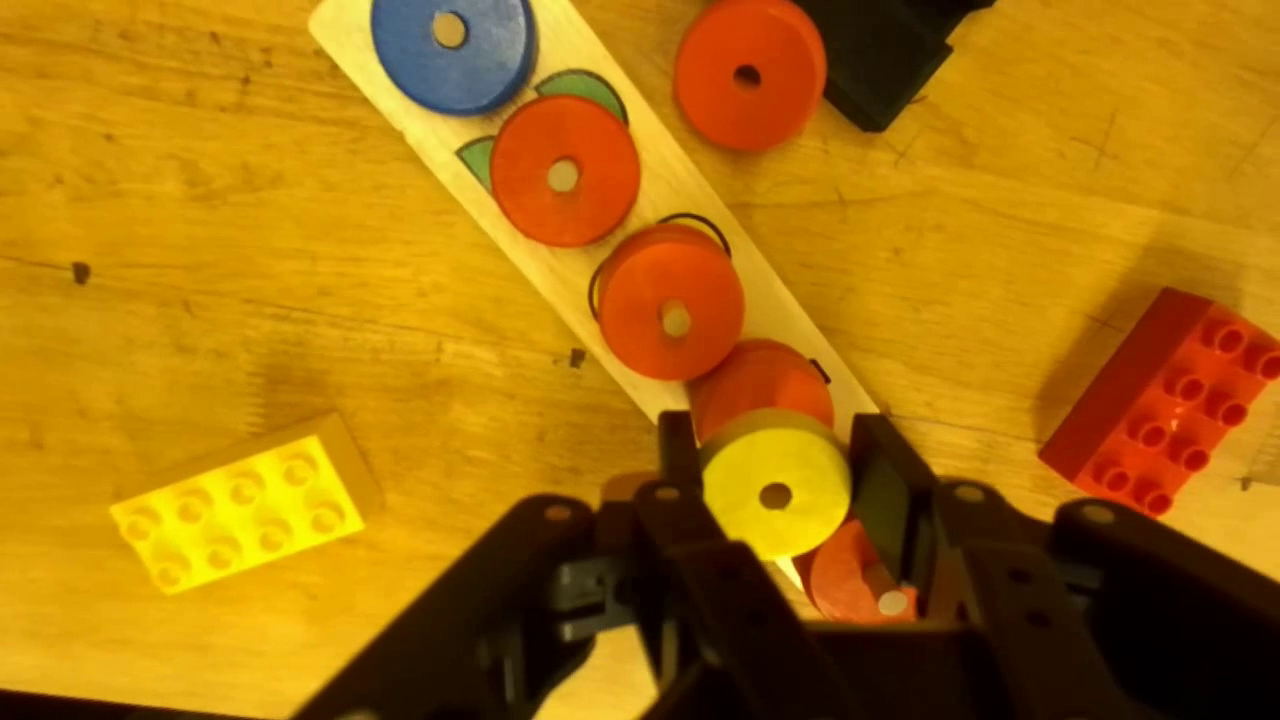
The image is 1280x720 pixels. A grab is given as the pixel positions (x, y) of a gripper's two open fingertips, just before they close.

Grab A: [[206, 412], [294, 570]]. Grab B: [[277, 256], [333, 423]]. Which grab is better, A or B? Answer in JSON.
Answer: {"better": "A", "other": "finger_hits_object"}

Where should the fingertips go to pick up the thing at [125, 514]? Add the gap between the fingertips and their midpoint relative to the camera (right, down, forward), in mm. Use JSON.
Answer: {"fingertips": [[215, 413], [302, 564]], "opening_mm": 54, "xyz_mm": [-115, 39, 221]}

